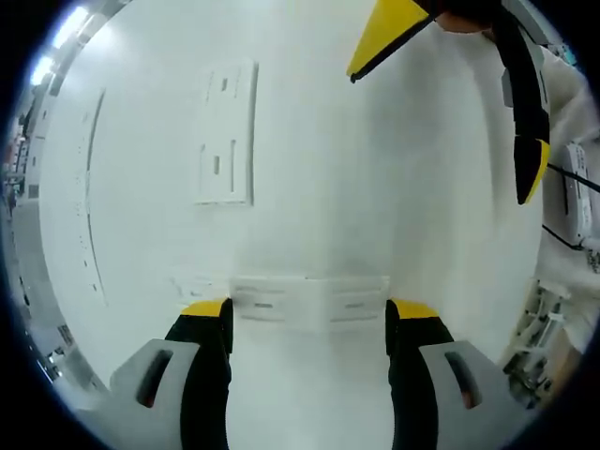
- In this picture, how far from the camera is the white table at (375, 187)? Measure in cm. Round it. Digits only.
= 12
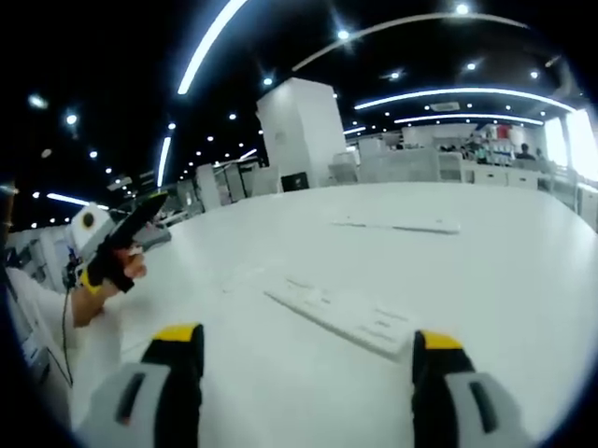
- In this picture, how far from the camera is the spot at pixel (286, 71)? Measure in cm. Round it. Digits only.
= 230
